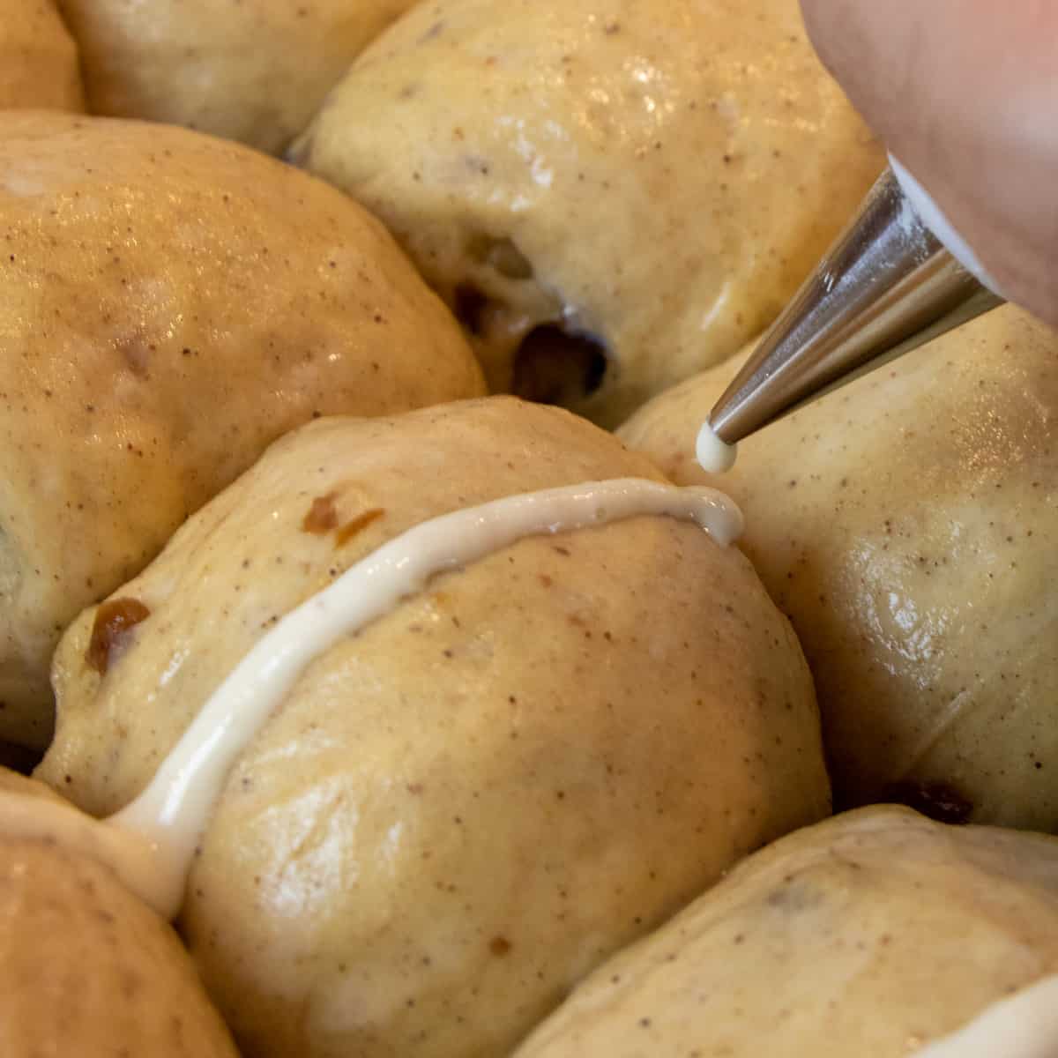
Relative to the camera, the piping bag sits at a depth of 159 mm.
